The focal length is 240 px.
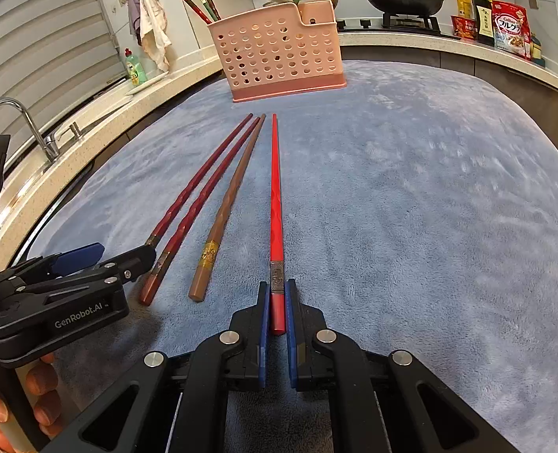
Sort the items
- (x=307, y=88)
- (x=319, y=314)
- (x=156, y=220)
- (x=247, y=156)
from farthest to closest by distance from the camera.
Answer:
(x=307, y=88), (x=247, y=156), (x=156, y=220), (x=319, y=314)

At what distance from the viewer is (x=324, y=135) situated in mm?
220

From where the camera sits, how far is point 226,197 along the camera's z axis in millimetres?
180

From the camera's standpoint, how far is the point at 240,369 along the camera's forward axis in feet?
0.202

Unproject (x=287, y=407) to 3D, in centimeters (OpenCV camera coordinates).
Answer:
(0.3, 7.7, 8.3)

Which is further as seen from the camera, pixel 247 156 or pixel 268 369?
pixel 247 156

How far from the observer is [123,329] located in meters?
0.124

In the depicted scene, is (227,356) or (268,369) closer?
(227,356)

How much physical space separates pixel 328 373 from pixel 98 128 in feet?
1.828

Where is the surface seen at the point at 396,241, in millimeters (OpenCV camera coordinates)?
(66, 8, 127)

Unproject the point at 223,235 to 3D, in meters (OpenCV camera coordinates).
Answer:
(-0.037, 0.006, 0.159)

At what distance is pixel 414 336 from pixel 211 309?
0.103m

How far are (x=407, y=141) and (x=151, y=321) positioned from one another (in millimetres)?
242

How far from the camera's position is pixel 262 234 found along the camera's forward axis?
151 millimetres

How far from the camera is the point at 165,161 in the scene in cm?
26.5

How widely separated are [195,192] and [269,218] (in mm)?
82

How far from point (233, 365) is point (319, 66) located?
367 millimetres

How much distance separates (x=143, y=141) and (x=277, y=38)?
0.269 meters

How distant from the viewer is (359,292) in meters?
0.113

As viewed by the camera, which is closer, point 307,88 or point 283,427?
point 283,427

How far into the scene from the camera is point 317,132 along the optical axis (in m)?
0.226

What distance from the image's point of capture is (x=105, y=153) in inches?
15.40

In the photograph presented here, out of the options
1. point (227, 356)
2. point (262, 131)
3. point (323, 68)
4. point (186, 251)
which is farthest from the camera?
point (323, 68)
